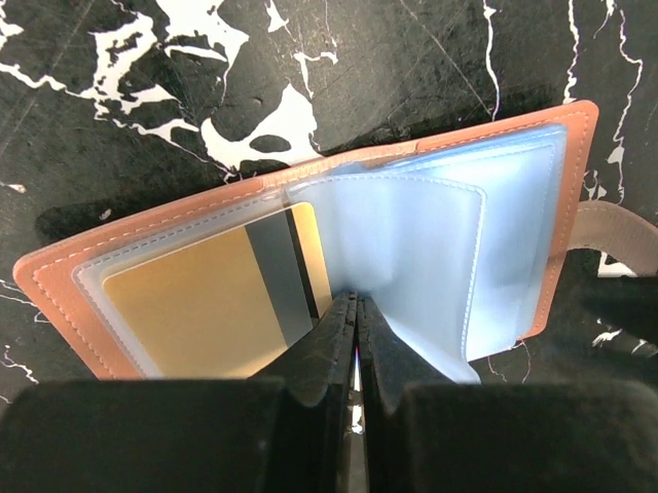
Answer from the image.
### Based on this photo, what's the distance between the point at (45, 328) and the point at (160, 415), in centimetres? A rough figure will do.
~11 centimetres

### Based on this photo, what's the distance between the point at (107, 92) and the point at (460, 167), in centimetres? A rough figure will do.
~9 centimetres

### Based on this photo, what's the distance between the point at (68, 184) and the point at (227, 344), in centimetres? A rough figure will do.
~6 centimetres

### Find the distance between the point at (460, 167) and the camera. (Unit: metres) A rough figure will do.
0.13 metres or so.

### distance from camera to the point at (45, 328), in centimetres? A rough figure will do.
It's 12 centimetres away.

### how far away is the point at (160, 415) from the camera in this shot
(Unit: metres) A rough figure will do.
It's 0.03 metres away.

